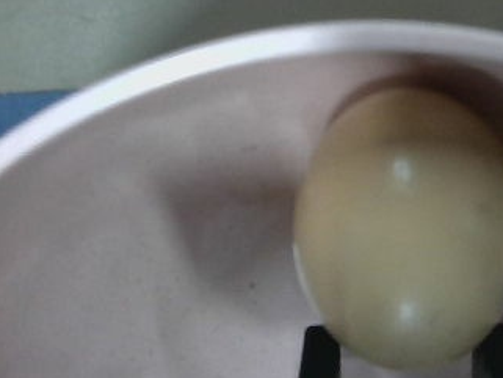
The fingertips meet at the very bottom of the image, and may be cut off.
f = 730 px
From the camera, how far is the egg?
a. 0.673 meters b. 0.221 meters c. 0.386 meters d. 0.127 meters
d.
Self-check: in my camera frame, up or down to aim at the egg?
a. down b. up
b.
